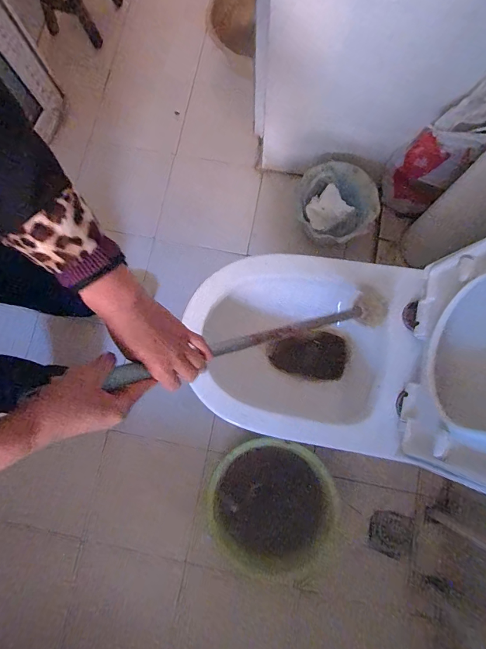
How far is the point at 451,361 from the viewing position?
19.86 inches

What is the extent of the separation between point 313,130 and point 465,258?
25.76 inches

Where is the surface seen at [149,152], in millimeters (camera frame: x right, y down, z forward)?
(-317, -582, 1220)

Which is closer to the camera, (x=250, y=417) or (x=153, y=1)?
(x=250, y=417)

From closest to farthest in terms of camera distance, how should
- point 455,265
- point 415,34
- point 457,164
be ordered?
point 455,265 → point 415,34 → point 457,164

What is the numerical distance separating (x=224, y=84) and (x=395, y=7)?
2.064ft

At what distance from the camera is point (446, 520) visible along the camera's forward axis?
3.009 ft

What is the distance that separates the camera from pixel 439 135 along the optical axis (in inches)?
31.80

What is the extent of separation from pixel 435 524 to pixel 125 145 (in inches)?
57.54

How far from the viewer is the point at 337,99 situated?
2.974 ft

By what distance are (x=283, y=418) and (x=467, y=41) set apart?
0.80 metres

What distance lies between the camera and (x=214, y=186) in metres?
1.19

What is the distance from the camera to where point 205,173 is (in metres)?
1.20

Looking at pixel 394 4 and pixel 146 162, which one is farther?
pixel 146 162

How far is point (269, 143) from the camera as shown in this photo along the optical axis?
1.08 meters

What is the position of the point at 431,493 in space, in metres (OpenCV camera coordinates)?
(0.510, 0.455, 0.972)

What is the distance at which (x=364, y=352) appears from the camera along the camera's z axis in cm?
77.6

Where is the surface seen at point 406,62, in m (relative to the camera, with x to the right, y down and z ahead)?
(0.350, -0.560, 0.770)

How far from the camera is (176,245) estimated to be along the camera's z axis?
1125 millimetres

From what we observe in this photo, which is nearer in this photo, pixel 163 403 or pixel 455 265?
pixel 455 265

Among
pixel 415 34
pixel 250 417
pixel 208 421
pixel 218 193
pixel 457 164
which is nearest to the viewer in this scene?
pixel 250 417

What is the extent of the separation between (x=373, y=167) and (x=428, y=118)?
192mm

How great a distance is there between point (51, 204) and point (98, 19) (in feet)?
4.12
